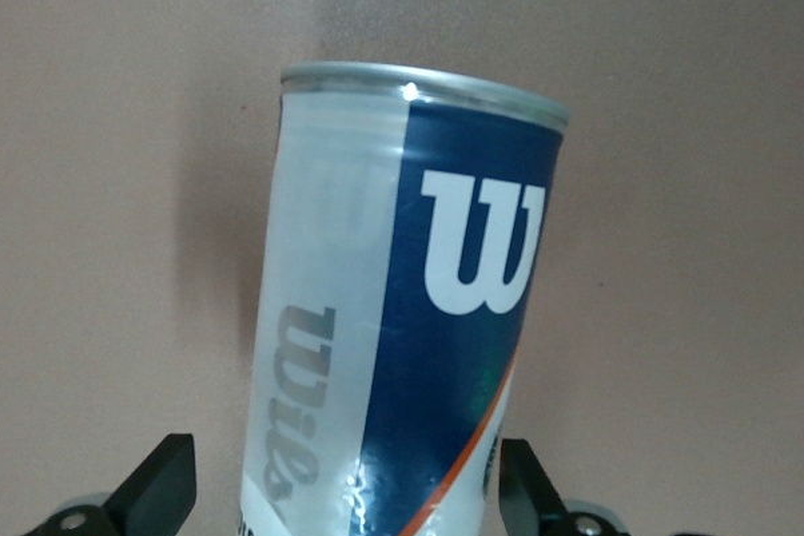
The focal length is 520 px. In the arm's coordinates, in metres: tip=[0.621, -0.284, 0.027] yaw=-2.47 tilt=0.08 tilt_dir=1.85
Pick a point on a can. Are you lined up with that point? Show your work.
Can: at (413, 173)
Spot straight below the gripper: (348, 468)
Gap right in the picture ≈ 0.020 m
Gap up in the picture ≈ 0.090 m
Picture right, in the arm's axes = (cos(yaw), sin(yaw)) = (cos(-2.47), sin(-2.47)) = (-0.783, -0.622)
Picture up, in the arm's axes = (-sin(yaw), cos(yaw)) = (0.622, -0.783)
Move = gap right · picture right + gap up · picture up = 0.020 · (-0.783, -0.622) + 0.090 · (0.622, -0.783) = (0.040, -0.083) m
New position = tip + move = (0.621, -0.284) + (0.040, -0.083) = (0.661, -0.367) m
Distance to move = √(0.040² + (-0.083)²) = 0.092 m
Lined up (within 0.02 m)? 0.092 ≥ 0.02, so no
